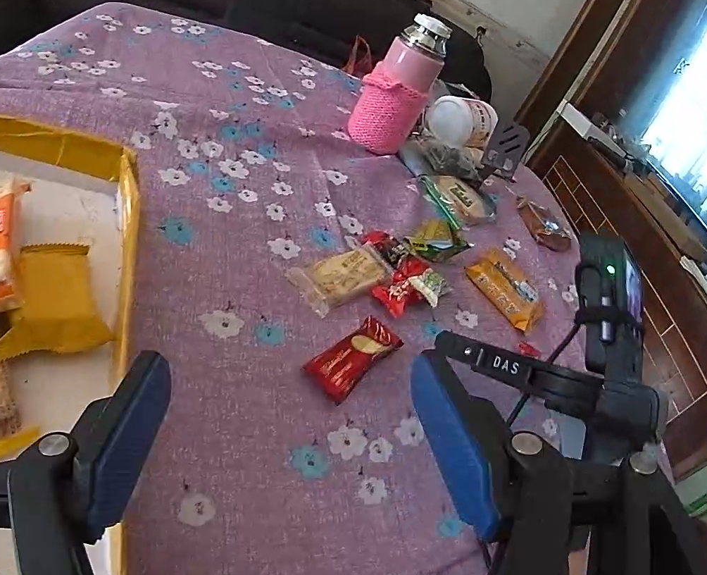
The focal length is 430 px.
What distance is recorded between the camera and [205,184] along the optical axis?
13.75 inches

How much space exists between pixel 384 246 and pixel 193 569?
11.98 inches

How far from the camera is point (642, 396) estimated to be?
183 mm

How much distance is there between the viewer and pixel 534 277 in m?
0.519

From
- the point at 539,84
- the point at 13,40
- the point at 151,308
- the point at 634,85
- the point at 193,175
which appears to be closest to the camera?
the point at 151,308

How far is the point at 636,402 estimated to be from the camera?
18.5 centimetres

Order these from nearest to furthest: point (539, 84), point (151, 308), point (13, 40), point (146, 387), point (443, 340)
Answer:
point (146, 387) < point (151, 308) < point (443, 340) < point (13, 40) < point (539, 84)

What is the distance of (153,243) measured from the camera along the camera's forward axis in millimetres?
281

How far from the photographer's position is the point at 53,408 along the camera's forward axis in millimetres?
175

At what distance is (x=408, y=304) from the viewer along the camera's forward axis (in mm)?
366

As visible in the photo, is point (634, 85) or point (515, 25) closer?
point (634, 85)

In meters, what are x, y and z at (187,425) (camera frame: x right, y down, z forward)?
(-0.087, 0.077, 0.216)

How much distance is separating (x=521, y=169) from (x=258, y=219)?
0.624 metres

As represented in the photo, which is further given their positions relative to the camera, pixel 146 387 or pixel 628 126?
pixel 628 126

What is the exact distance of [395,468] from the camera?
0.263 metres

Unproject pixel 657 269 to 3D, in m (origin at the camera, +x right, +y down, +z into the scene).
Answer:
(0.810, -0.022, 0.943)

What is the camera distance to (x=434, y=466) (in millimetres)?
279

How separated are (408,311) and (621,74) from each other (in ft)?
5.081

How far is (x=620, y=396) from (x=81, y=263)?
1.013 ft

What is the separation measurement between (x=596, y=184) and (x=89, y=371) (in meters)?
1.414

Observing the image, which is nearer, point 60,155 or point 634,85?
point 60,155

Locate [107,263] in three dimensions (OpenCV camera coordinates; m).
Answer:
(-0.157, -0.013, 0.247)

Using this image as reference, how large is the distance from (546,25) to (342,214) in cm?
187.8
